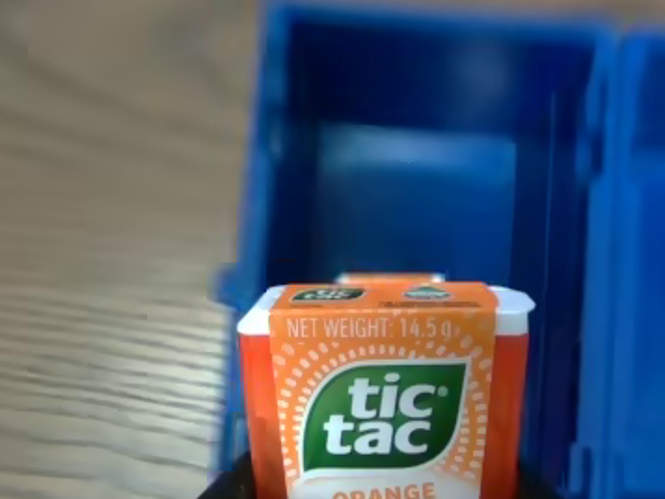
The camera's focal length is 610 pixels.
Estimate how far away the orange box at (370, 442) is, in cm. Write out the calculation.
Actual span ≈ 3.3 cm
Opposite edges: (250, 442), (516, 442)
Apparent span = 516 - 250 = 266 px
Depth = focal length * actual span / apparent span = 610 * 3.3 / 266 = 7.6 cm
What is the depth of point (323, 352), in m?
0.072
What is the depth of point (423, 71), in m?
0.196
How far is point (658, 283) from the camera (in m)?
0.239
